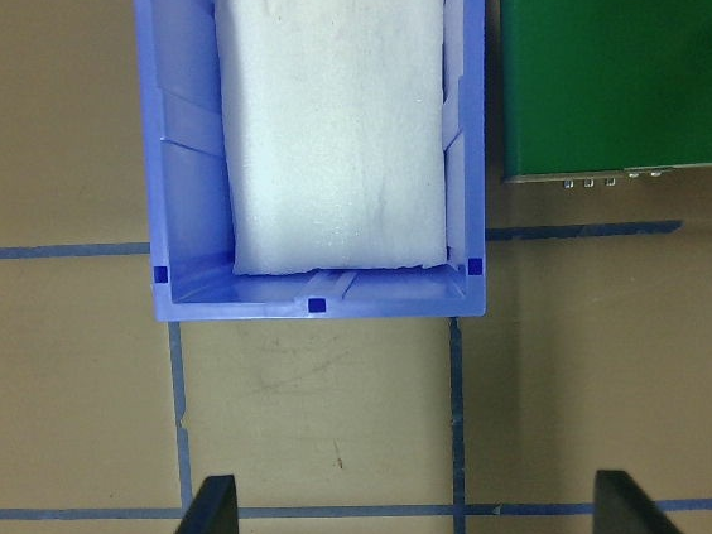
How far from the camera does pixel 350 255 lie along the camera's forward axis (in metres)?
0.453

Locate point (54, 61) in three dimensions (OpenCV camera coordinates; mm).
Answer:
(-248, -169, 488)

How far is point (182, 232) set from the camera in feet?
1.240

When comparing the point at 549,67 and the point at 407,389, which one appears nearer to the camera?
the point at 549,67

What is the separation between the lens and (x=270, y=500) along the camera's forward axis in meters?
0.512

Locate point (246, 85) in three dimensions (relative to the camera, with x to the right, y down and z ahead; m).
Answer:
(-0.082, -0.137, 0.446)

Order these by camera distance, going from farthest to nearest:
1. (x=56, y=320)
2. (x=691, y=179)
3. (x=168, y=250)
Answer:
(x=56, y=320)
(x=691, y=179)
(x=168, y=250)

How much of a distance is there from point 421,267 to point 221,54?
221 millimetres

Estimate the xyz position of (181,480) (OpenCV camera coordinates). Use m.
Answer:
(-0.154, 0.189, 0.516)

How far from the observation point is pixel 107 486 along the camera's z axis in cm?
52.1

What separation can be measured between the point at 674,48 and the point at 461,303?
0.229 m

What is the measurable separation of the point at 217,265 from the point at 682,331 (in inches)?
14.83

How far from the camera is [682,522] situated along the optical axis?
1.610 feet

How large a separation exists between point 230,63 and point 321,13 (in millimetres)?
78

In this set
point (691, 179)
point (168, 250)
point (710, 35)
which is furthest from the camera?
point (691, 179)

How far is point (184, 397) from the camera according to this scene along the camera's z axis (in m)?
0.508

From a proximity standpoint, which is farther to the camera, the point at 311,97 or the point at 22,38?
the point at 22,38

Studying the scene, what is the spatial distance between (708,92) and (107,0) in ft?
1.499

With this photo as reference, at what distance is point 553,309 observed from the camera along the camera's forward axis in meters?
0.481

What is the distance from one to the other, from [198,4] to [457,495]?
43.9 centimetres

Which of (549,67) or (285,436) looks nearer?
(549,67)

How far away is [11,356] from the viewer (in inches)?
20.28

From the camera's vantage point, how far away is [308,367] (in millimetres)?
499
